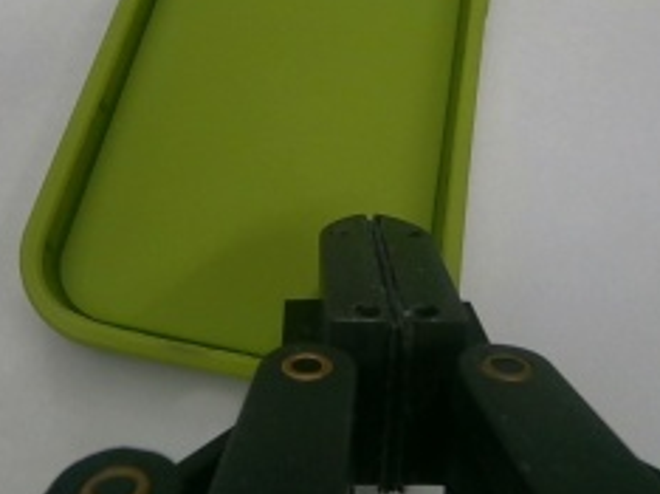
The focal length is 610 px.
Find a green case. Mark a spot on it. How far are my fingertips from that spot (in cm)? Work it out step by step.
Where the fingertips would meet: at (360, 274), depth ≈ 11.4 cm
Green case: at (272, 117), depth ≈ 12.9 cm
Ahead = object depth - fingertip depth = 12.9 - 11.4 = 1.5 cm
Right of the fingertips ≈ -1.7 cm
Down from the fingertips ≈ -3.2 cm
Total distance = √(ahead² + right² + down²) = √(1.5² + (-1.7)² + (-3.2)²) = 3.9 cm
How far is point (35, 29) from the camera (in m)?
0.13
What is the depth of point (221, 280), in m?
0.12
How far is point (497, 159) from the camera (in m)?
0.13
